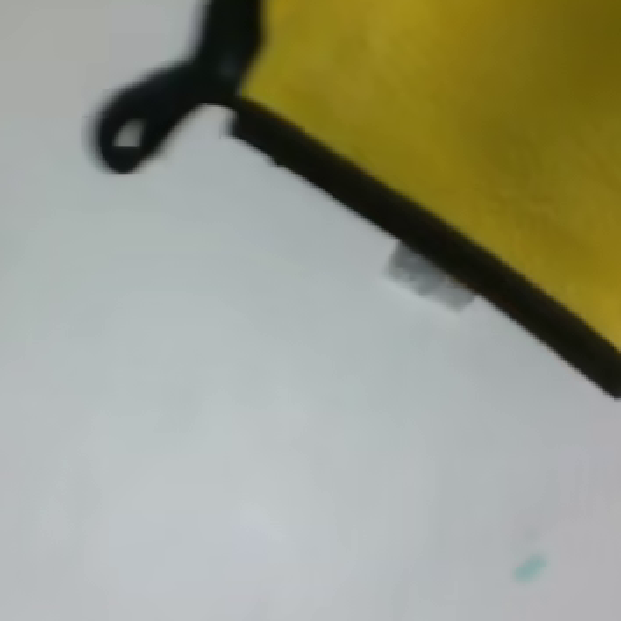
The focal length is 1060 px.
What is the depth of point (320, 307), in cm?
31.7
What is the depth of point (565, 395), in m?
0.30
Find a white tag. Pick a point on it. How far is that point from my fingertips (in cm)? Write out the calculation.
Where the fingertips would meet: pixel (259, 579), depth ≈ 12.4 cm
White tag: pixel (427, 276), depth ≈ 30.6 cm
Ahead = object depth − fingertip depth = 30.6 − 12.4 = 18.2 cm
Right of the fingertips ≈ 5.3 cm
Down from the fingertips ≈ -4.3 cm
Total distance = √(ahead² + right² + down²) = √(18.2² + 5.3² + (-4.3)²) = 19.4 cm
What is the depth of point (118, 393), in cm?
34.1
